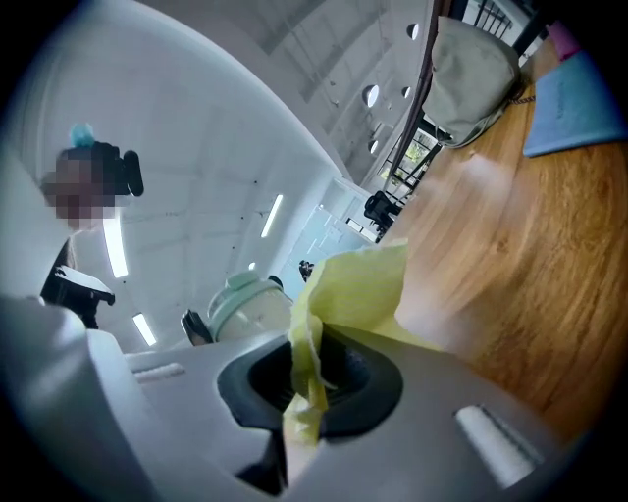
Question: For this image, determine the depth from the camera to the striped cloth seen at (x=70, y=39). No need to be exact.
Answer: Not found.

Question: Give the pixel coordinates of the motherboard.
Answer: No motherboard in view.

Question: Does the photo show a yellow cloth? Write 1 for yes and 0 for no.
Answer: 1

